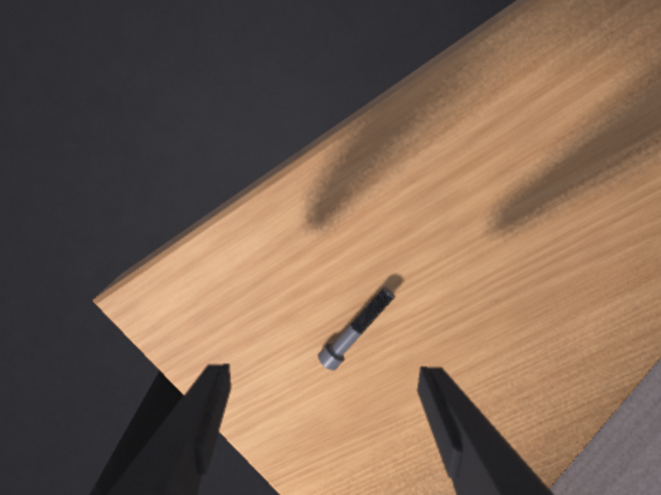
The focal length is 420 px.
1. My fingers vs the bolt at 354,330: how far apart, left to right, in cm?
Right by 1.2 cm.
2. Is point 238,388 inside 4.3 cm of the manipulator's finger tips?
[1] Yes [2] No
2
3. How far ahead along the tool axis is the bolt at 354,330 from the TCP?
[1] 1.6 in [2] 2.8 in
1
